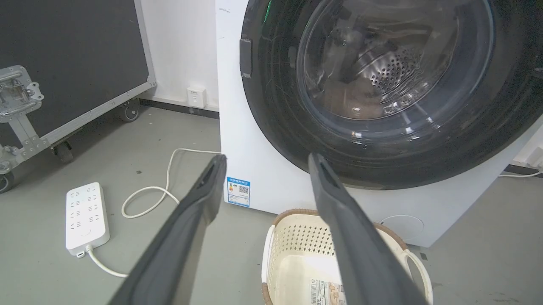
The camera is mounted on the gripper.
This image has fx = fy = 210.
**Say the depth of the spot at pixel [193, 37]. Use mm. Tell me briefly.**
Roughly 960 millimetres.

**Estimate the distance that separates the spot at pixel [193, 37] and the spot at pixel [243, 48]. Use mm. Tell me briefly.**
Just about 773 millimetres.

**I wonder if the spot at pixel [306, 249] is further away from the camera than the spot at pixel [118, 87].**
no

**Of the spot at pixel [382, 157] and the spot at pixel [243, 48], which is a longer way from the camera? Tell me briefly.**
The spot at pixel [382, 157], by depth.

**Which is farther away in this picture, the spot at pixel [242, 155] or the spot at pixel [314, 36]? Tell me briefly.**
The spot at pixel [242, 155], I'd say.

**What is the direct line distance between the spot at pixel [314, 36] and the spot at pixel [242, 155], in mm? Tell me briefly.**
Around 313 millimetres, point to point.

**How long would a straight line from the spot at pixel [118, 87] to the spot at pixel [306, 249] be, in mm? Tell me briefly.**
Roughly 1009 millimetres in a straight line.

